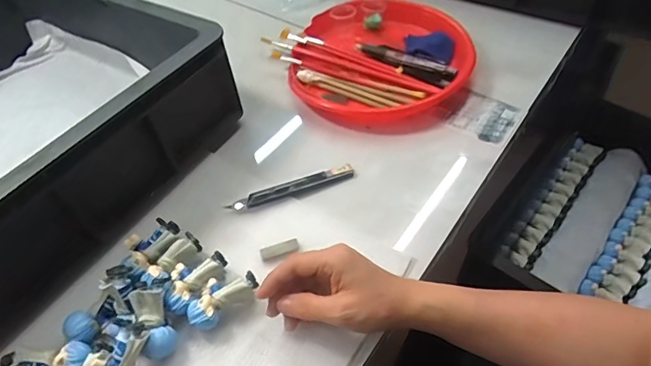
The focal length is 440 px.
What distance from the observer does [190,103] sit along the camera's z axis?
0.470 meters

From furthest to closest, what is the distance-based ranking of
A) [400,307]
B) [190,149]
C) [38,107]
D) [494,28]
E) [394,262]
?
[494,28] > [38,107] > [190,149] > [394,262] > [400,307]

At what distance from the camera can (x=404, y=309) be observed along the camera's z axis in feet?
1.111

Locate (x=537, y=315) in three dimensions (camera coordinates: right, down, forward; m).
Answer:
(0.169, 0.105, 0.345)

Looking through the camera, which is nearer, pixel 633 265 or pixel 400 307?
pixel 400 307

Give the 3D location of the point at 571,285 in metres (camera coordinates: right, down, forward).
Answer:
(0.352, 0.146, 0.619)

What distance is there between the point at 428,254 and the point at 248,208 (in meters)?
0.188

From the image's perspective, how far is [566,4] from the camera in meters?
0.643

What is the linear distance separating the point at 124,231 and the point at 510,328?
36.9 cm

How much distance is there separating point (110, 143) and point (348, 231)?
239 millimetres

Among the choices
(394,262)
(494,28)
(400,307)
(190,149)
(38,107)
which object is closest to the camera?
(400,307)

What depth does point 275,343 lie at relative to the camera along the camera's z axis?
371mm

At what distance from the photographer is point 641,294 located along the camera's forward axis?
59.9 centimetres

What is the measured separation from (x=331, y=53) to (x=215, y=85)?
0.200 m

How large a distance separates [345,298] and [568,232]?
0.493 meters

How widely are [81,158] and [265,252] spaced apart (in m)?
0.182

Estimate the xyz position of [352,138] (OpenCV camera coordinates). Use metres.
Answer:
(0.033, -0.054, 0.532)

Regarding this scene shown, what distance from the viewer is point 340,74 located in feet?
1.940

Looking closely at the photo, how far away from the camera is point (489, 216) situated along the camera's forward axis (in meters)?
0.672

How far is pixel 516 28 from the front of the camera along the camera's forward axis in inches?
27.14

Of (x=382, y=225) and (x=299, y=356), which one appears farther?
(x=382, y=225)

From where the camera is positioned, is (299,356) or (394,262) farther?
(394,262)

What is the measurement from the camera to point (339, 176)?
0.481 meters
